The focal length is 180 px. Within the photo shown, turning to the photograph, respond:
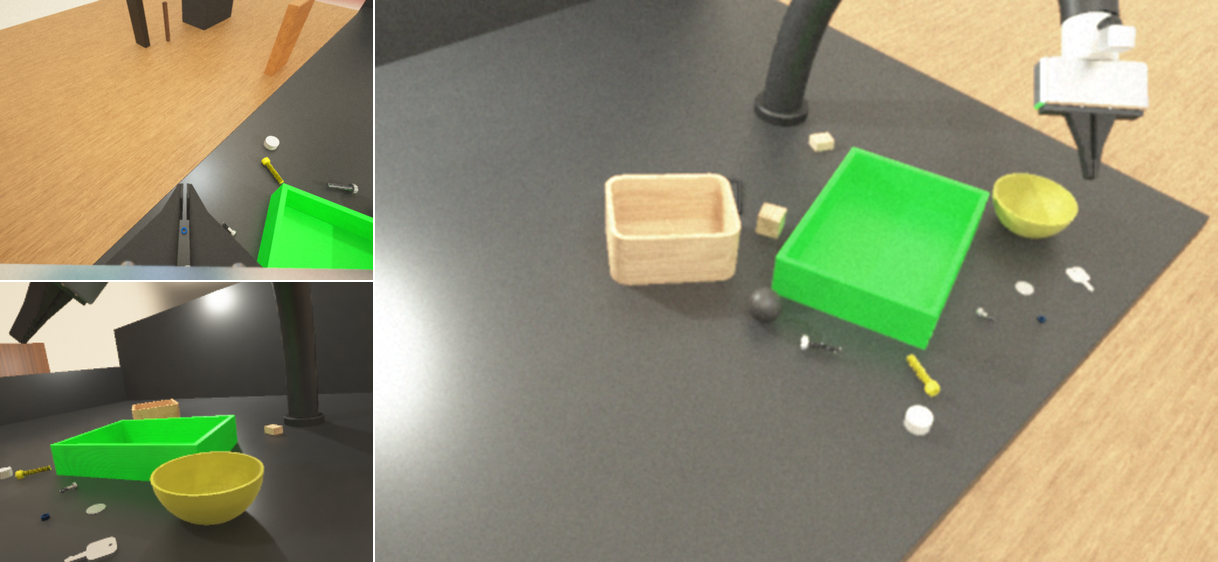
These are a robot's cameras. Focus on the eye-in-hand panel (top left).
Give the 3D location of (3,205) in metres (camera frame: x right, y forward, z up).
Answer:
(-1.242, 1.248, -0.446)

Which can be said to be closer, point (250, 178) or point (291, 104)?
point (250, 178)

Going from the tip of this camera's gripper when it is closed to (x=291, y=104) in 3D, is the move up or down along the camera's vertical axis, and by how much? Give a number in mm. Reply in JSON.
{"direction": "up", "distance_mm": 139}

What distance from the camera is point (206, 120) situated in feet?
5.486

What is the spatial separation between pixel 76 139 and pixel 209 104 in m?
1.240

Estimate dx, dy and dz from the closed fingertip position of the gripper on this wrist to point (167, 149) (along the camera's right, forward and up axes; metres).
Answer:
(-0.149, 1.356, -0.038)

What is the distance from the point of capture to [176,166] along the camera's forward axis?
4.601 feet

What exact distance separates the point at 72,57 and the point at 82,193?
6.423ft

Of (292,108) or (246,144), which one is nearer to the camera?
(246,144)

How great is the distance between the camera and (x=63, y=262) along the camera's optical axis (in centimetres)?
104.6

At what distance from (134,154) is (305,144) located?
126.0cm

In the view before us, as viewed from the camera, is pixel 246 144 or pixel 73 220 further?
pixel 73 220

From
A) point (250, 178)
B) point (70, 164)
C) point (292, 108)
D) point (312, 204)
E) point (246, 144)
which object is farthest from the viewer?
point (70, 164)

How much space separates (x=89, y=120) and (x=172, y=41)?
5.417 ft

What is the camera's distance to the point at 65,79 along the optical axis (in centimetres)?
209.7

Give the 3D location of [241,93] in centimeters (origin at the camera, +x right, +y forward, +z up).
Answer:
(56.3, 188.9, 47.7)

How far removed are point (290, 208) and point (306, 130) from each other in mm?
214

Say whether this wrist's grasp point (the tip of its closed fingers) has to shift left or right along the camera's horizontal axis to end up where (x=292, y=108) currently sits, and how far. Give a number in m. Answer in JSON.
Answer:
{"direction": "right", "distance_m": 0.287}

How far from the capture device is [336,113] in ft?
1.580

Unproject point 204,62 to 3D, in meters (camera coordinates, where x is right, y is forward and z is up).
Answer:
(0.219, 2.246, 0.948)

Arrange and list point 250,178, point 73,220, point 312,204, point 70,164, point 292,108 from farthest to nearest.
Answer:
1. point 70,164
2. point 73,220
3. point 292,108
4. point 250,178
5. point 312,204

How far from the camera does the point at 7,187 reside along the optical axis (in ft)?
4.349

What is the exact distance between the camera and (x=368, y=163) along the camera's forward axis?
0.393 meters

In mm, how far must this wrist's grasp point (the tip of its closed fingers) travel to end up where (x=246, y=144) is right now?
323

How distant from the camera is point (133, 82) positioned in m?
2.032

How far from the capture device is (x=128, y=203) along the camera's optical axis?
4.069 feet

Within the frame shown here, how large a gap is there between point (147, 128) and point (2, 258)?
1215 millimetres
